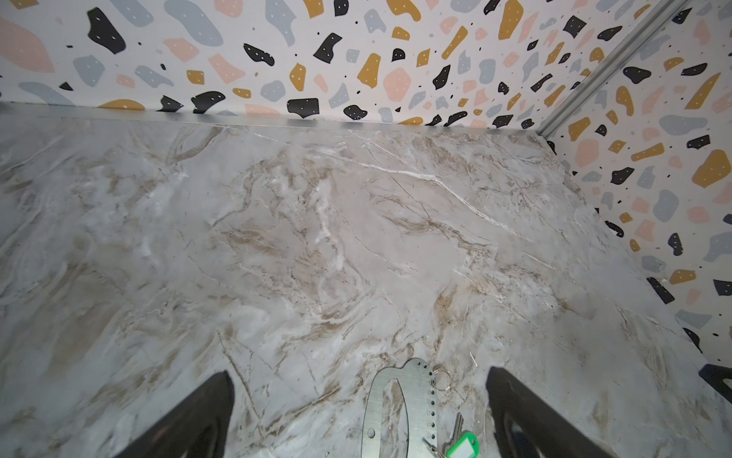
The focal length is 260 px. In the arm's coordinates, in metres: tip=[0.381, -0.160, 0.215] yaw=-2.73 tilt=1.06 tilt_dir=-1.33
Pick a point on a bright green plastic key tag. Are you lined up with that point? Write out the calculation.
Bright green plastic key tag: pixel (469, 444)
Where the gripper would land if it went straight down: (303, 402)
Error right in the picture ≈ 0.186 m
Error up in the picture ≈ -0.038 m
Picture right, in the arm's axes = (cos(yaw), sin(yaw)) = (cos(-2.73), sin(-2.73)) = (-0.916, -0.400)
Picture up, in the arm's axes = (-sin(yaw), cos(yaw)) = (0.400, -0.916)
Move = error right × picture right + error up × picture up = 0.186 × (-0.916, -0.400) + (-0.038) × (0.400, -0.916) = (-0.186, -0.040) m
Target = tip + move = (0.381, -0.160) + (-0.186, -0.040) = (0.195, -0.200) m
Length of the move = √((-0.186)² + (-0.040)²) = 0.190 m
Lined up (within 0.02 m)? 0.190 ≥ 0.02, so no
